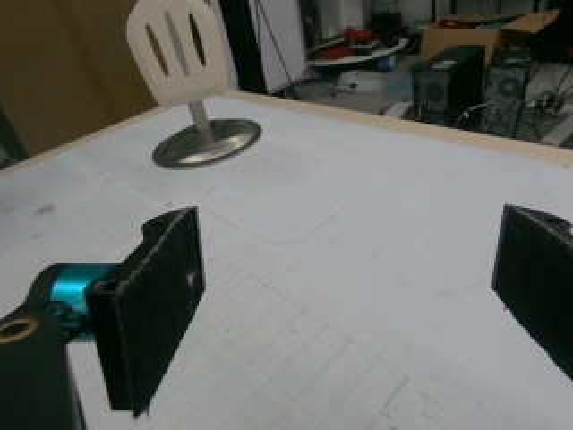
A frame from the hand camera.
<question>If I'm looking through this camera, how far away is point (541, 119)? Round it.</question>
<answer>172 centimeters</answer>
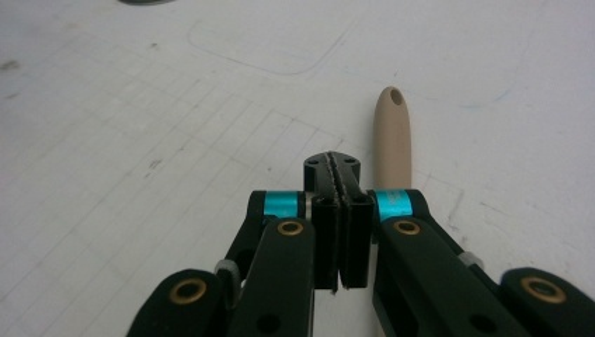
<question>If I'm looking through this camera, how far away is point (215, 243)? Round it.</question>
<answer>18 centimeters</answer>
